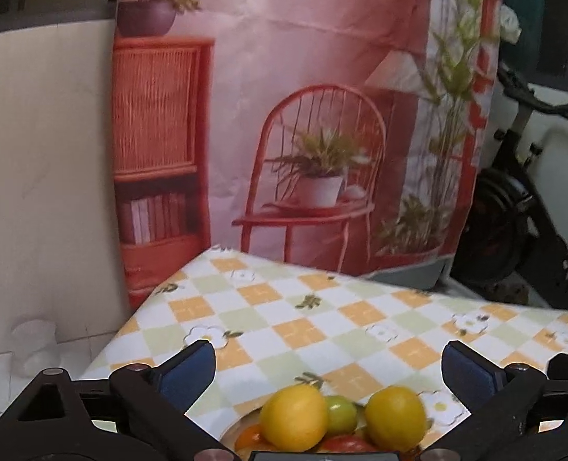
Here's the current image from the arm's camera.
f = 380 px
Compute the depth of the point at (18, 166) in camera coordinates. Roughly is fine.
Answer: Close to 89 cm.
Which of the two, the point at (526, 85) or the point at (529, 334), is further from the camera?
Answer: I think the point at (526, 85).
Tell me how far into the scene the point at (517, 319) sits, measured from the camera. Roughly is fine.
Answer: Somewhere near 54 cm.
